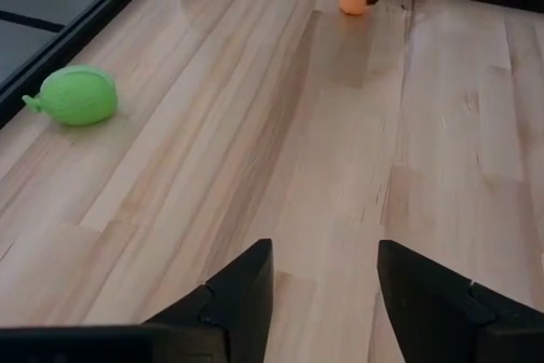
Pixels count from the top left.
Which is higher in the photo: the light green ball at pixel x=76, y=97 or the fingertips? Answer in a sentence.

In the photo, the light green ball at pixel x=76, y=97 appears higher than the fingertips.

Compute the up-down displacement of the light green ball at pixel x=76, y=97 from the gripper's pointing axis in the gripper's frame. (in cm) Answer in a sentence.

That's 3.2 centimetres up, gripper frame.

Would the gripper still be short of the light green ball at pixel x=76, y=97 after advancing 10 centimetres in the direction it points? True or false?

True.

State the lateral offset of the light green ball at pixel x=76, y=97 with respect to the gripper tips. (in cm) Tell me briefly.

Estimate: 22.1 centimetres to the left.

